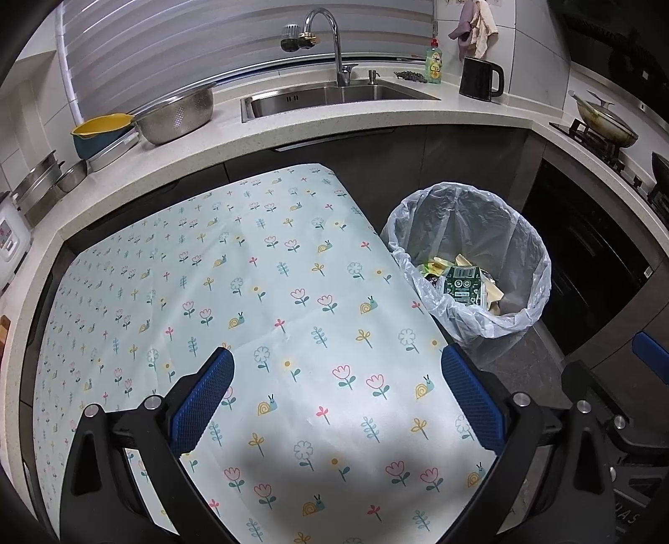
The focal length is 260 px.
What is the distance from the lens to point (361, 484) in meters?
0.15

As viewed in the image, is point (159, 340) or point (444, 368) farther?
point (159, 340)

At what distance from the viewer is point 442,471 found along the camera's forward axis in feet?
0.48

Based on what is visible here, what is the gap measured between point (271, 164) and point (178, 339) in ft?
1.34

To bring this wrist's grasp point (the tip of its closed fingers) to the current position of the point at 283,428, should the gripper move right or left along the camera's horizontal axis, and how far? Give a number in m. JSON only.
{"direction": "left", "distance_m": 0.043}

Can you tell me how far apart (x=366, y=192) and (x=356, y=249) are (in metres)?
0.41

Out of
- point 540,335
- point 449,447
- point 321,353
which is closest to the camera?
point 449,447

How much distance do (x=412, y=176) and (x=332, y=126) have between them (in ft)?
0.97

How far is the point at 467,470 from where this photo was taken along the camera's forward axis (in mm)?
142

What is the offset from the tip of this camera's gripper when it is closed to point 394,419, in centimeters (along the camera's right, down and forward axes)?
(4.9, 8.5, 5.1)

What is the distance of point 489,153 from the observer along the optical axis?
684 millimetres

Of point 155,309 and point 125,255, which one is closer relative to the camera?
point 155,309

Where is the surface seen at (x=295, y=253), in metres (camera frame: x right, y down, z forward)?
(-0.048, -0.023, 0.308)

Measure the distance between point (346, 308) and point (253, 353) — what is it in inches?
4.01

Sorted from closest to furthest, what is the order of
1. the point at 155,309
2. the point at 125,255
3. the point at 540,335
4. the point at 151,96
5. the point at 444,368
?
the point at 444,368, the point at 155,309, the point at 125,255, the point at 151,96, the point at 540,335

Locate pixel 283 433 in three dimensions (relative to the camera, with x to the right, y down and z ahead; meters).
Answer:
(-0.043, 0.133, 0.180)

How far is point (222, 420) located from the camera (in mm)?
186

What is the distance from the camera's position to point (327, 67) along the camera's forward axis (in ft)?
2.67

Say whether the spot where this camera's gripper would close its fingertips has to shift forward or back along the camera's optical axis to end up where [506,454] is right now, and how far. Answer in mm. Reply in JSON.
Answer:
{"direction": "back", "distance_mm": 88}

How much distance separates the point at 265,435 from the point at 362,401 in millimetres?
88

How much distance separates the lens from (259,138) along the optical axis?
1.483 feet

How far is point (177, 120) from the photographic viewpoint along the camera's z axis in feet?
1.59

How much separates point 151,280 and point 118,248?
0.18 metres

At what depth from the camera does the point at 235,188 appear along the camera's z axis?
16.82 inches

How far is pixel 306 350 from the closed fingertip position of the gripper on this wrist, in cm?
10.8

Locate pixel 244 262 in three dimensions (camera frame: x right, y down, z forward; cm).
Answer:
(-11.2, -1.3, 30.5)

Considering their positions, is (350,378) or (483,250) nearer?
(350,378)
